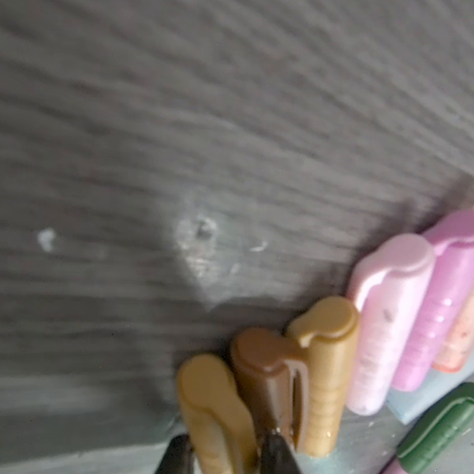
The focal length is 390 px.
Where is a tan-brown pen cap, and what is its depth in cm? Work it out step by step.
Pixel: (216, 417)
Opposite edges: (193, 445), (253, 424)
Apparent size = sqrt((253 - 193)**2 + (445 - 424)**2) = 64 px
True size ~ 1.4 cm
Distance = focal length * true size / apparent size = 390 * 1.4 / 64 = 8.5 cm
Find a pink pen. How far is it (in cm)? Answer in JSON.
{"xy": [389, 279], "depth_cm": 8.5}
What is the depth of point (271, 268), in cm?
8.0
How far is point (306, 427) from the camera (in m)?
0.103
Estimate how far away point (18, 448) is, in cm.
7.7
